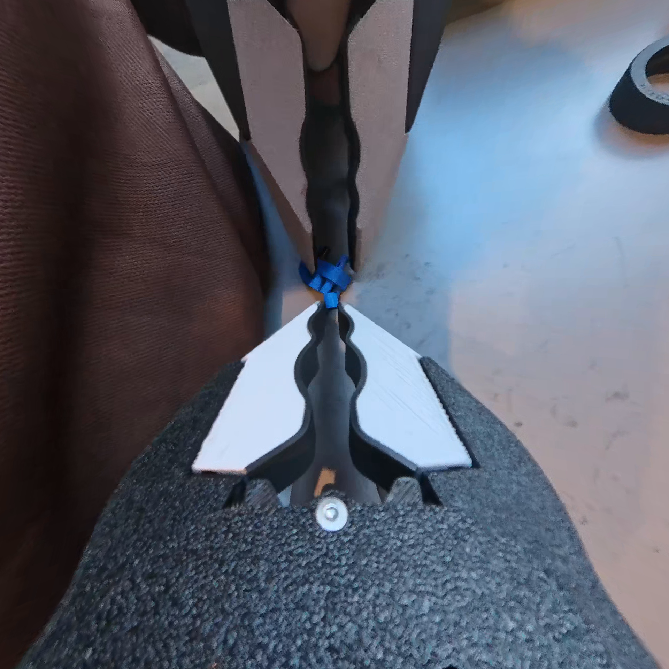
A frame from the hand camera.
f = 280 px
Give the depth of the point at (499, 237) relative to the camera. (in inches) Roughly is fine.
Around 6 in.
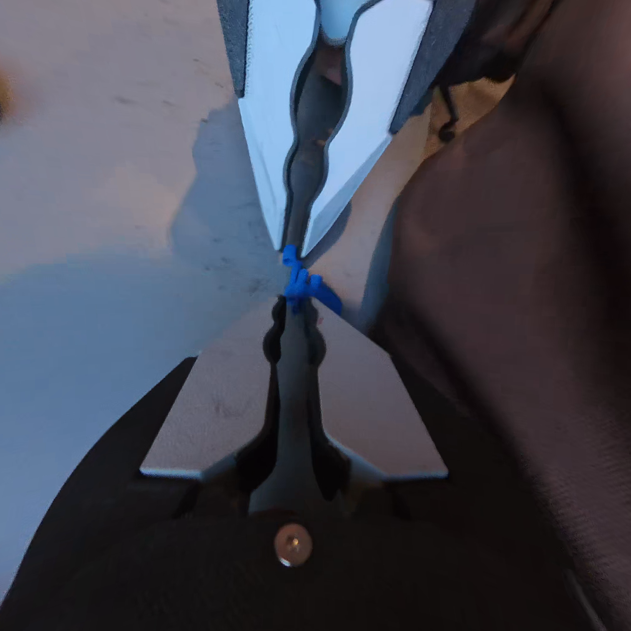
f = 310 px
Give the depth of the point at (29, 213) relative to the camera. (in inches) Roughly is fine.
Around 5 in.
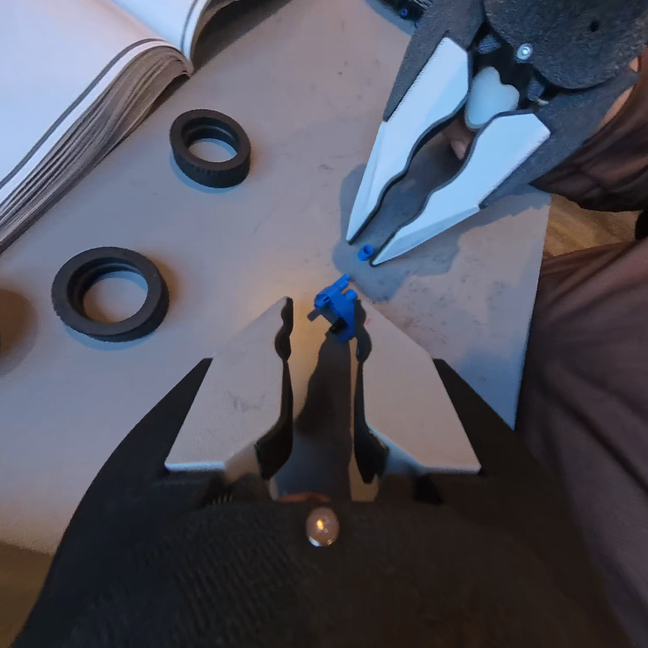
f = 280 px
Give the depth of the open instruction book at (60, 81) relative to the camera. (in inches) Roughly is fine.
Around 5 in.
